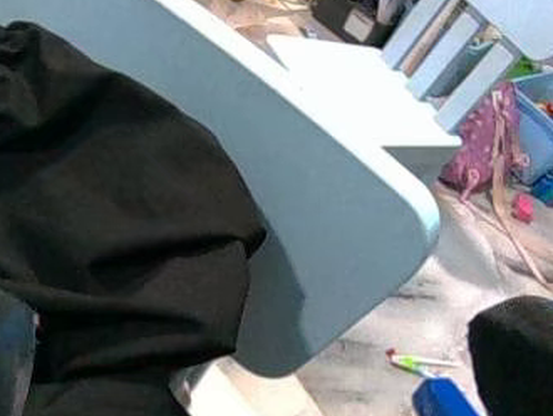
The z-distance from the camera to the spot at (335, 178) is 43.0 cm.
The spot at (392, 267) is at a depth of 43.1 cm.
Of the spot at (131, 111) and the spot at (347, 410), the lower depth value goes to the spot at (131, 111).
The depth of the spot at (17, 193) is 37.6 cm.
Looking through the camera, the spot at (285, 54) is about 124.7 cm away.
The spot at (79, 232) lies at roughly 35.8 cm from the camera.
